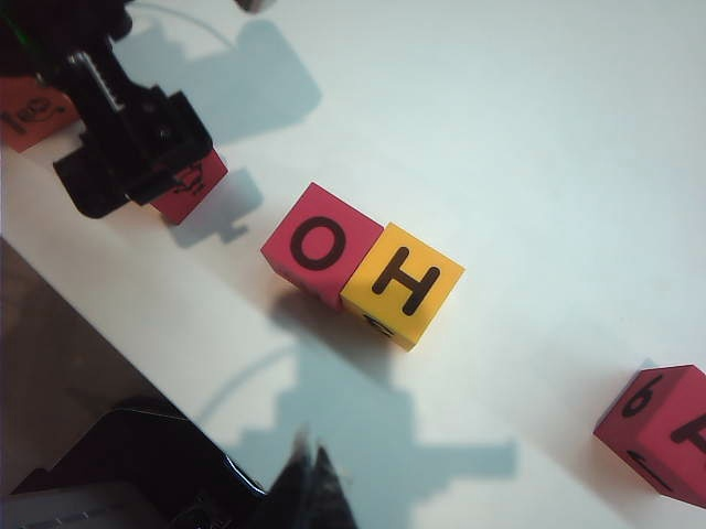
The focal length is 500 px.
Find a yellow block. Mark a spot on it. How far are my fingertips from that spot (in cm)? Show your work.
Where the fingertips would meet: at (312, 457), depth ≈ 9.6 cm
Yellow block: at (398, 289), depth ≈ 27.0 cm
Forward = object depth − fingertip depth = 27.0 − 9.6 = 17.4 cm
Right of the fingertips ≈ 3.0 cm
Down from the fingertips ≈ -2.3 cm
Total distance = √(forward² + right² + down²) = √(17.4² + 3.0² + (-2.3)²) = 17.8 cm
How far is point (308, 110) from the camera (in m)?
0.36
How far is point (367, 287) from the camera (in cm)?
27.1
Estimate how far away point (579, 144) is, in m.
0.35
